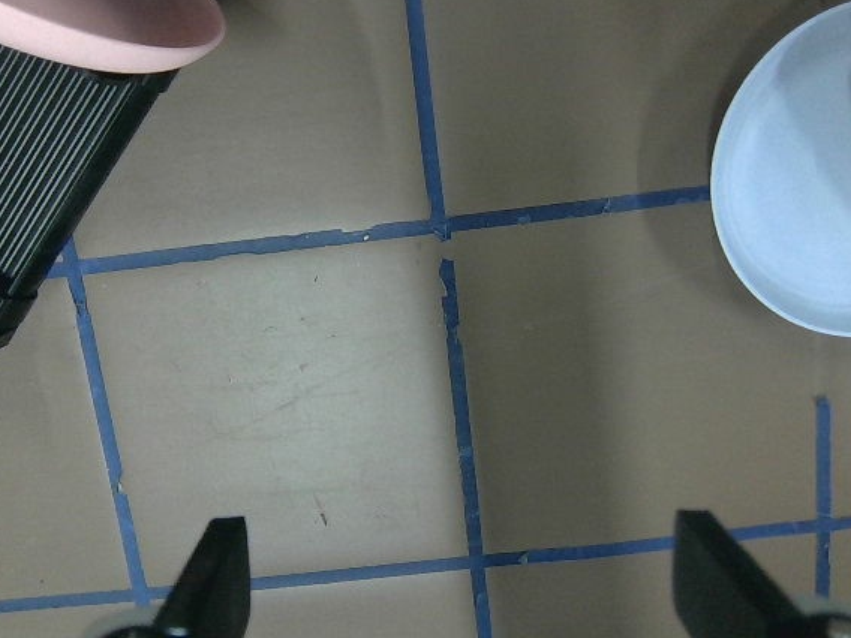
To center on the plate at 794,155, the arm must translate right.
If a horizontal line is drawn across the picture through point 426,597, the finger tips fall above it.
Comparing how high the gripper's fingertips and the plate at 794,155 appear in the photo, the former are lower.
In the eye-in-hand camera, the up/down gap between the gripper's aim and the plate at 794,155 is 105 millimeters up.
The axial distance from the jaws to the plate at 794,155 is 285 millimeters.
